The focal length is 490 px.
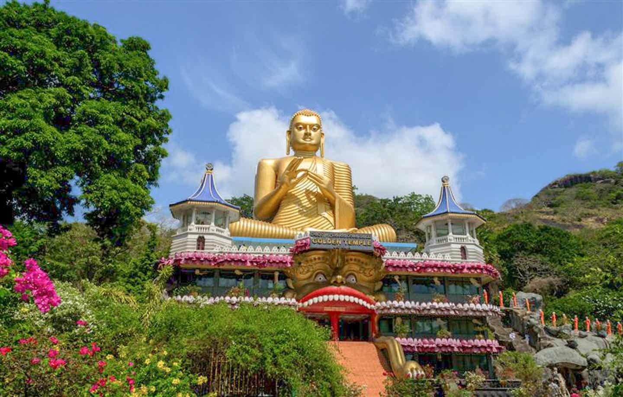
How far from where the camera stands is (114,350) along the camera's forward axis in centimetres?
1198

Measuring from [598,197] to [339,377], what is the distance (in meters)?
75.3

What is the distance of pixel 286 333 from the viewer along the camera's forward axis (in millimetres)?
10953

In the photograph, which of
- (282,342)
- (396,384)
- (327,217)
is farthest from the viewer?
(327,217)

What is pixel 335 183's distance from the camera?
27.2m

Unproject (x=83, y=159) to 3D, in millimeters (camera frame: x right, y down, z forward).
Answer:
(-8105, -1375, 17484)

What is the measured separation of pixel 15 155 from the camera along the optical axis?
15.7 metres

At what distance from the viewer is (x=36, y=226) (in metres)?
17.9

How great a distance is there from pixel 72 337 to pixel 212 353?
12.4ft

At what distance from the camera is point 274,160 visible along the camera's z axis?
27.2 m

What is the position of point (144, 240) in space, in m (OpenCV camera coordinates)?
(-11.22, 2.81, 33.12)

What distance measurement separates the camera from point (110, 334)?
12.0 m

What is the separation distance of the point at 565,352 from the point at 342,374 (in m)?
13.3

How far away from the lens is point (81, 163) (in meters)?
17.2

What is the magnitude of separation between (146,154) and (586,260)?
16.7m

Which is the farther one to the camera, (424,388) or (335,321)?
(335,321)

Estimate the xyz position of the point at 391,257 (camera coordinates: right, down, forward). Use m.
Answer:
(3.32, 2.45, 20.45)

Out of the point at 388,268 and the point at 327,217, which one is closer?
the point at 388,268

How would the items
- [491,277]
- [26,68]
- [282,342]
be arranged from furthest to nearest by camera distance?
[491,277] → [26,68] → [282,342]

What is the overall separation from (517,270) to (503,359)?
23.8m

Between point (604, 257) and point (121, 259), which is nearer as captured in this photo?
point (604, 257)

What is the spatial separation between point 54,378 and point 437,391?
9.25 m

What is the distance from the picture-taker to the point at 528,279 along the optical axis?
125 ft
